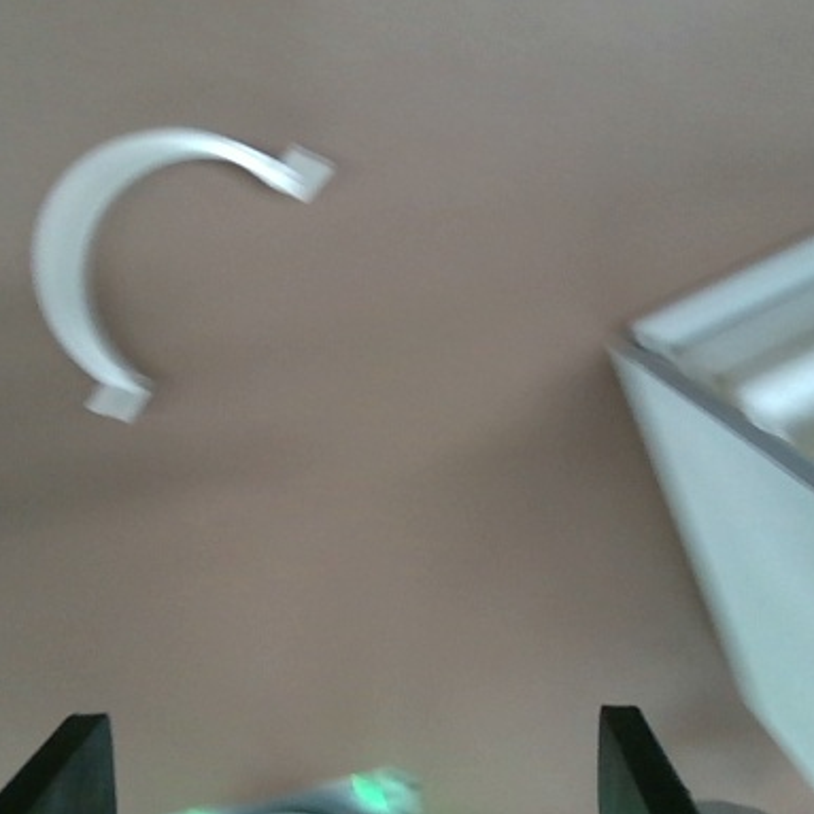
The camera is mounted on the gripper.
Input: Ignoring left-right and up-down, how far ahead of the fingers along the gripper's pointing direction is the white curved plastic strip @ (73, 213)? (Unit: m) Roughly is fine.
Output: About 0.31 metres
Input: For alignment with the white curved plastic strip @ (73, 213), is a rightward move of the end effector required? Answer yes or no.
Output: No
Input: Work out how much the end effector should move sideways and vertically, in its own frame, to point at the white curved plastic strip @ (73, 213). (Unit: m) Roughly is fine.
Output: 0.18 metres to the left, 0.15 metres up
